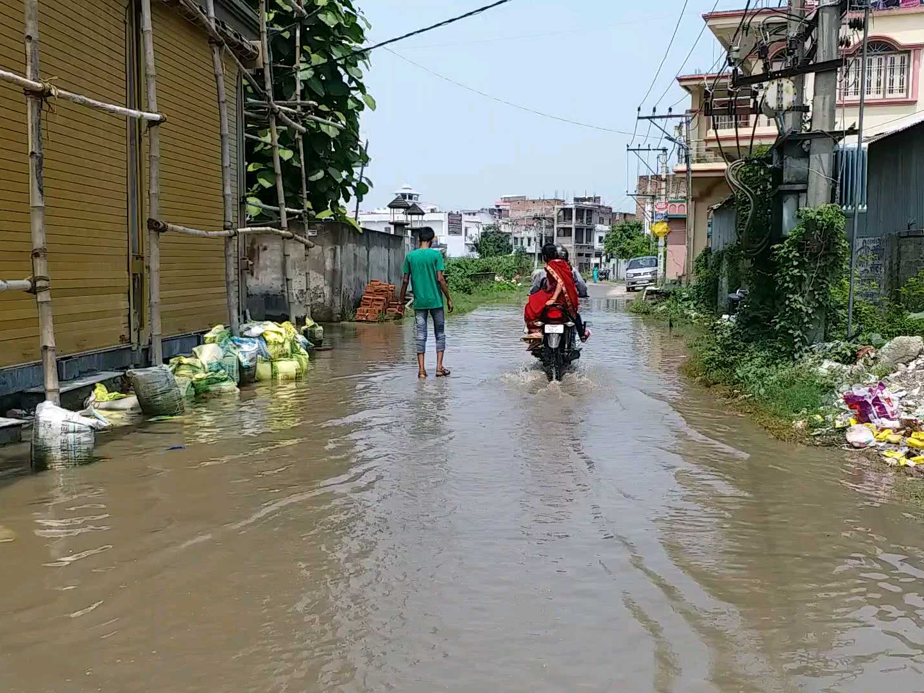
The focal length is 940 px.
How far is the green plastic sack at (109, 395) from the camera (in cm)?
868.0
